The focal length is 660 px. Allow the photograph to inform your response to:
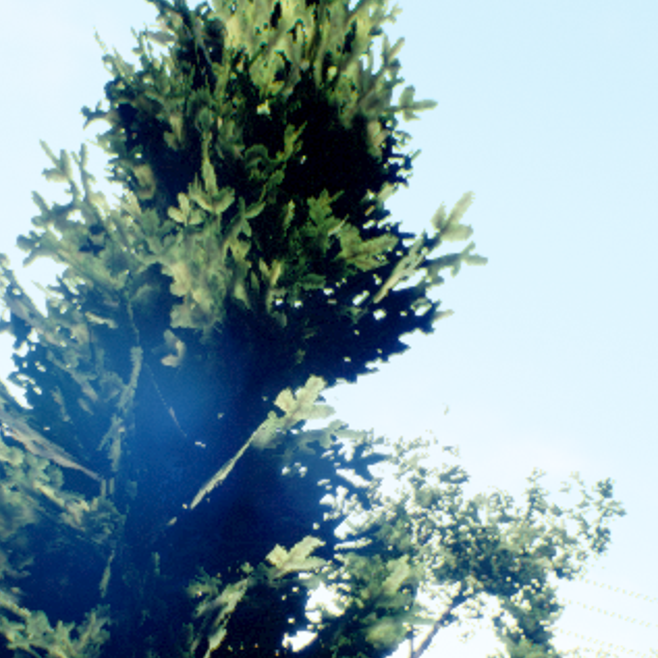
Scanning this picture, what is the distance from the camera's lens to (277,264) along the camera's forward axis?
420 centimetres

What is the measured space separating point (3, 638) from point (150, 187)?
359 centimetres

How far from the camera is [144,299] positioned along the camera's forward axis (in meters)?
4.84

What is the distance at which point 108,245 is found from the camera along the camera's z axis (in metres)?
4.57

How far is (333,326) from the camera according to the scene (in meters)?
5.72

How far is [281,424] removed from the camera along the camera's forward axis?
4129mm

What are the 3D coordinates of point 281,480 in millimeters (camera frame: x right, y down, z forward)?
(-350, 1067, 4559)

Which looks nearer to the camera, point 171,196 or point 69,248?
point 69,248

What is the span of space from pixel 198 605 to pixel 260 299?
2054 millimetres

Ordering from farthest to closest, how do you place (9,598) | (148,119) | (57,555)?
1. (148,119)
2. (9,598)
3. (57,555)

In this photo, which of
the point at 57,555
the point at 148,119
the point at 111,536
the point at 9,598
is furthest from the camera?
the point at 148,119

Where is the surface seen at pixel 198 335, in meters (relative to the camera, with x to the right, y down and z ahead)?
(-0.99, 0.05, 4.87)

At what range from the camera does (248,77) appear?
216 inches

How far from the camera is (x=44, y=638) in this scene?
11.1 feet

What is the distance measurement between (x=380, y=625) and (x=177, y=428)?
1.94 metres

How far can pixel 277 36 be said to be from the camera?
230 inches

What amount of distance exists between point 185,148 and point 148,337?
1495mm

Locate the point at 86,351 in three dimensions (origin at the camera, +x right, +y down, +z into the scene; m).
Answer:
(-1.74, 0.16, 4.59)

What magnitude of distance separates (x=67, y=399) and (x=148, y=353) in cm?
75

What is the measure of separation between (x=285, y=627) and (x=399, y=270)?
2.89m

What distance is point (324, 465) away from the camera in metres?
5.25

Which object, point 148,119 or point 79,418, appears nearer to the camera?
point 79,418

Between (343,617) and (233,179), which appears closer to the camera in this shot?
(343,617)
